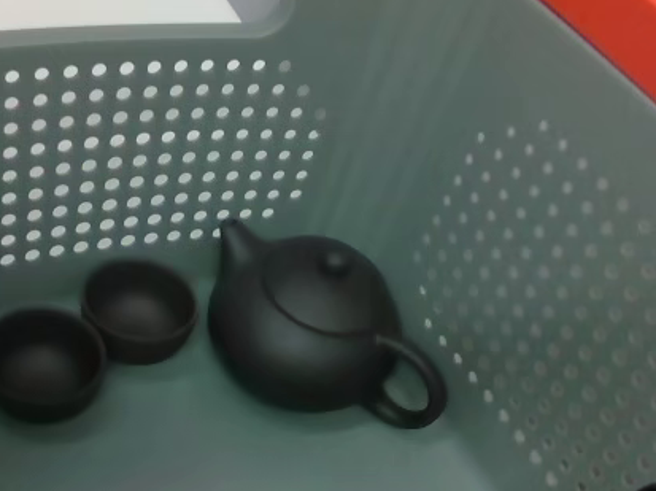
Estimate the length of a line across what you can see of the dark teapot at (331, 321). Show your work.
Actual span ≈ 6.8 cm
Edges: (315, 411), (346, 245)
Span in pixels = √((346 − 315)² + (411 − 245)²) = 169 px
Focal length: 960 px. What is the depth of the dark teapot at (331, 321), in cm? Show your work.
Depth = focal length × actual span ÷ span in pixels = 960 × 6.8 ÷ 169 = 38.6 cm
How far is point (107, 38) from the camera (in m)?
0.32
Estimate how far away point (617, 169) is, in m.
0.31
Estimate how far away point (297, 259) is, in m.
0.38
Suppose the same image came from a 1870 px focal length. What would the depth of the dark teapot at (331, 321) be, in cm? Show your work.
Depth = focal length × actual span ÷ span in pixels = 1870 × 6.8 ÷ 169 = 75.2 cm
